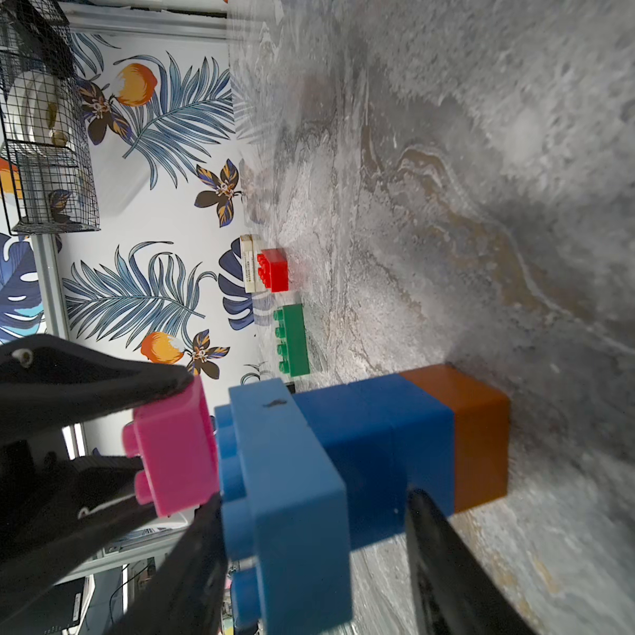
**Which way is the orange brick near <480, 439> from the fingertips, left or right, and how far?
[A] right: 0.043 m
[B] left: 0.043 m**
A

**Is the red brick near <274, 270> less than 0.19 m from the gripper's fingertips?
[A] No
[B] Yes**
A

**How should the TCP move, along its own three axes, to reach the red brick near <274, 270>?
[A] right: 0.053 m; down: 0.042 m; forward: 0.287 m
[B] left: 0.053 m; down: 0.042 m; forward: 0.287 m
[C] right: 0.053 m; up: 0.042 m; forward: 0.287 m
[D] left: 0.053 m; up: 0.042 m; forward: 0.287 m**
B

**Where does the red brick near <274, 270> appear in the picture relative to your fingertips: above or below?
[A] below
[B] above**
B

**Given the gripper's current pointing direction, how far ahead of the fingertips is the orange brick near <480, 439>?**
0.011 m.

